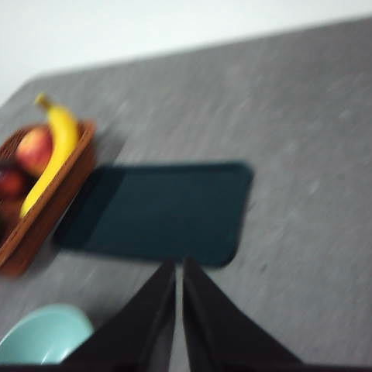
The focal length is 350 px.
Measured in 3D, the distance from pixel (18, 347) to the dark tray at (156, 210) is 22 cm.
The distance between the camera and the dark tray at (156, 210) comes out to 46 cm.
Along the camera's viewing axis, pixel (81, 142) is 53 cm out.
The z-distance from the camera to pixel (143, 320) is 8 cm.
